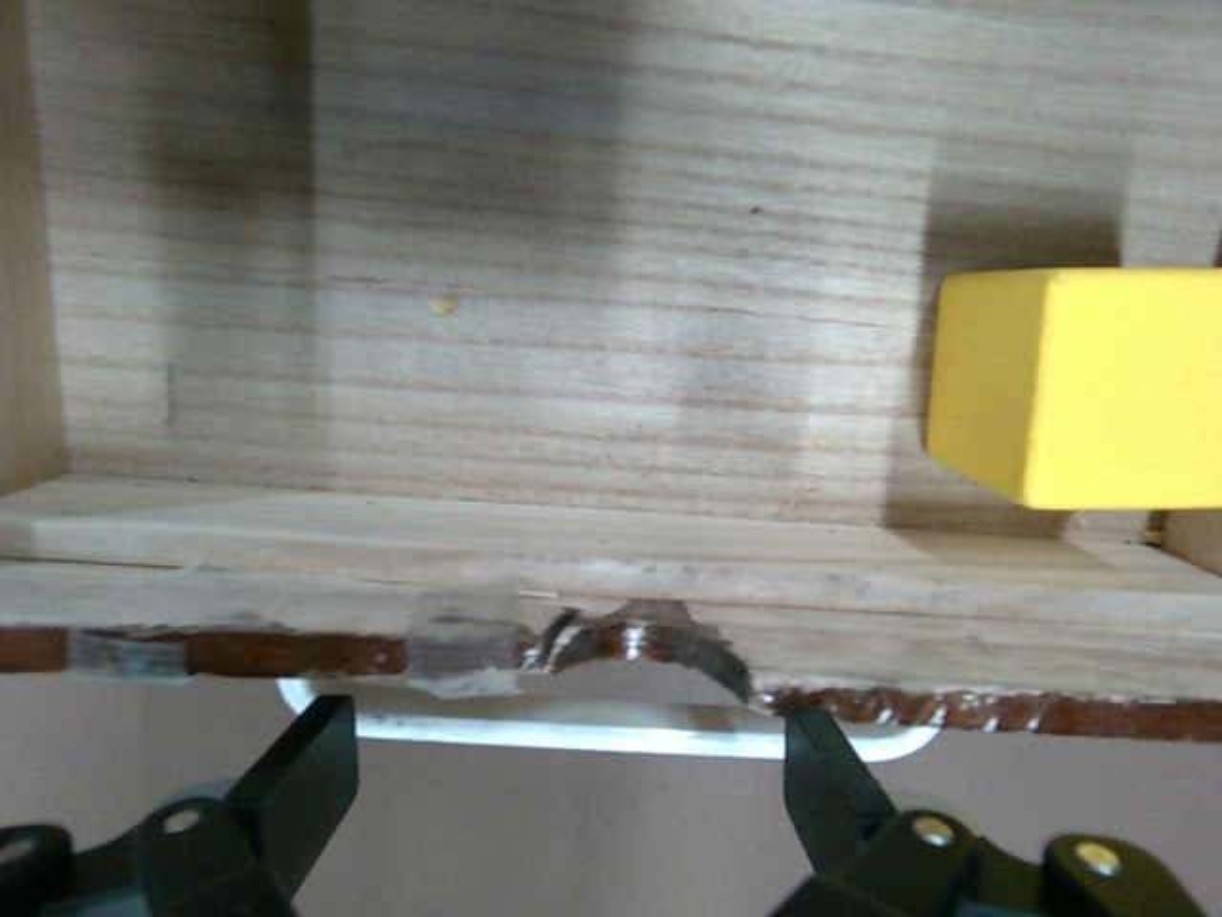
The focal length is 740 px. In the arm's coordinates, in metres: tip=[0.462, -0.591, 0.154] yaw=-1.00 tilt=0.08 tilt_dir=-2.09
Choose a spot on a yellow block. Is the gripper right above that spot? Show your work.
Yellow block: pixel (1075, 400)
Going straight down, the gripper lands at: (572, 710)
Error right in the image ≈ 0.104 m
Error up in the image ≈ 0.076 m
Image right, in the arm's axes = (cos(yaw), sin(yaw)) = (cos(-1.00), sin(-1.00)) = (0.540, -0.841)
Image up, in the arm's axes = (-sin(yaw), cos(yaw)) = (0.841, 0.540)
Move = error right × image right + error up × image up = 0.104 × (0.540, -0.841) + 0.076 × (0.841, 0.540) = (0.120, -0.046) m
Target = tip + move = (0.462, -0.591) + (0.120, -0.046) = (0.582, -0.637) m
Distance to move = √(0.120² + (-0.046)²) = 0.129 m
Lined up (within 0.02 m)? 0.129 ≥ 0.02, so no
